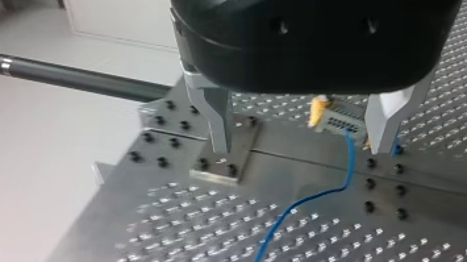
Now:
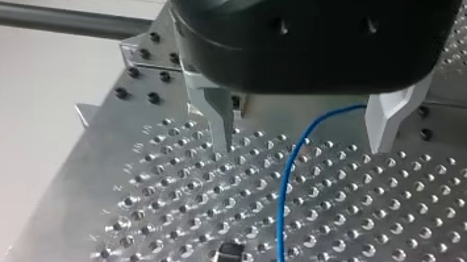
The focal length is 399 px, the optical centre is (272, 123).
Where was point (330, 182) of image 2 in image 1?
[310, 254]
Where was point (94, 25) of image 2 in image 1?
[117, 88]
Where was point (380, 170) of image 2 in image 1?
[356, 245]
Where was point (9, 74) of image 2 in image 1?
[35, 112]
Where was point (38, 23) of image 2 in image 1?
[69, 82]
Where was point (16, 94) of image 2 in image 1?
[39, 131]
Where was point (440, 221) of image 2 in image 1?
out of view
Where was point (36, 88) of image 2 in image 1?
[58, 127]
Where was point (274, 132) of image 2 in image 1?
[265, 200]
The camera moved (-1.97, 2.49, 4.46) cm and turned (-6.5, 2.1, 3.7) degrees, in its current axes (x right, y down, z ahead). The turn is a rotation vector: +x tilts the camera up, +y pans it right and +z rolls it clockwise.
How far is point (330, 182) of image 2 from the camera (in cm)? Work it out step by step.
Same point in image 1: (310, 254)
Lens distortion: small
Corrected for the turn = (310, 254) rotated by (6.5, -2.1, -3.7) degrees = (301, 203)
Shift in x = 301 - 330 = -29 px
Pixels from centre = 301 - 272 = 29 px
Depth = (focal length * move right - pixels from centre * move ahead) / shift = (399 * (-1.97) - 29 * 4.46) / (-29) = (-786.03 - 129.34) / (-29) = -915.37 / (-29) = 31.6 cm
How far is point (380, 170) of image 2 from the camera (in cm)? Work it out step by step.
Same point in image 1: (356, 245)
Lens distortion: small
Corrected for the turn = (356, 245) rotated by (6.5, -2.1, -3.7) degrees = (345, 191)
Shift in x = 345 - 380 = -35 px
Pixels from centre = 345 - 272 = 73 px
Depth = (focal length * move right - pixels from centre * move ahead) / shift = (399 * (-1.97) - 73 * 4.46) / (-35) = (-786.03 - 325.58) / (-35) = -1111.61 / (-35) = 31.8 cm
